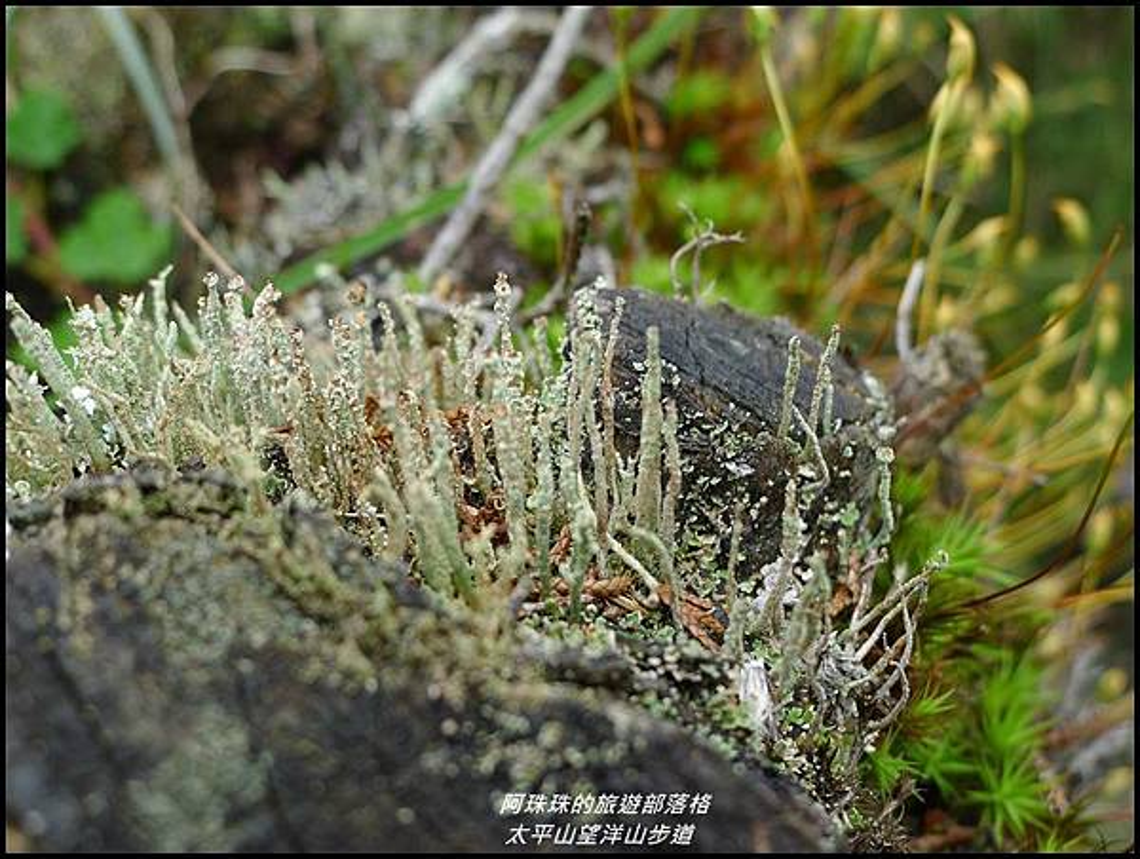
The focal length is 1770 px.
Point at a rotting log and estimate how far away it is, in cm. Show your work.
Pixel: (745, 419)
Edges: (601, 289), (863, 506)
Apparent span = √((863 - 601)² + (506 - 289)²) = 340 px
Actual span ≈ 4.8 cm
Distance from the camera = focal length · actual span / apparent span = 1770 · 4.8 / 340 = 25.0 cm
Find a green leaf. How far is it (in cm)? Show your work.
Pixel: (114, 240)
Edges: (59, 253), (168, 229)
Apparent span = √((168 - 59)² + (253 - 229)²) = 112 px
Actual span ≈ 2.3 cm
Distance from the camera = focal length · actual span / apparent span = 1770 · 2.3 / 112 = 36.3 cm
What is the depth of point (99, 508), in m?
0.212
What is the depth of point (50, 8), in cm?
38.1
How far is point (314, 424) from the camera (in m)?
0.240
